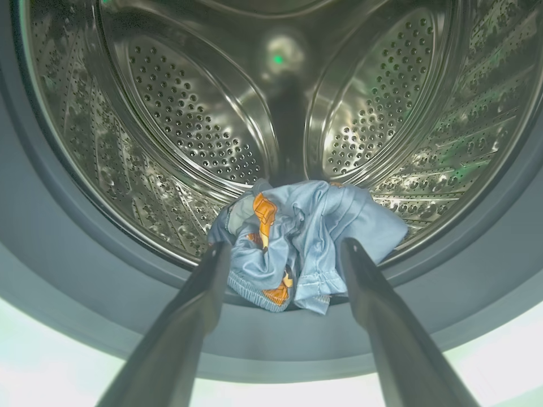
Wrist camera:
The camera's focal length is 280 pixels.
Operator: Which of the spot at pixel x=41, y=220 and the spot at pixel x=300, y=340 is at the front, depth-wise?
1. the spot at pixel x=41, y=220
2. the spot at pixel x=300, y=340
Robot: 1
Operator: Which one is deeper in the image, the spot at pixel x=466, y=361 or the spot at pixel x=296, y=150?
1. the spot at pixel x=466, y=361
2. the spot at pixel x=296, y=150
Robot: 2
Operator: Am I right that the spot at pixel x=10, y=272 is closer to the camera than the spot at pixel x=399, y=190, or not?
1. Yes
2. No
Robot: 1
Operator: From where this photo was taken, how far away is the spot at pixel x=47, y=379?
1. 34.6 centimeters
2. 18.1 centimeters
Robot: 2
Operator: How far is it from the spot at pixel x=47, y=379 over to the spot at pixel x=10, y=272?
1. 3.3 centimeters
2. 1.9 centimeters
3. 10.3 centimeters
4. 5.9 centimeters
Robot: 3
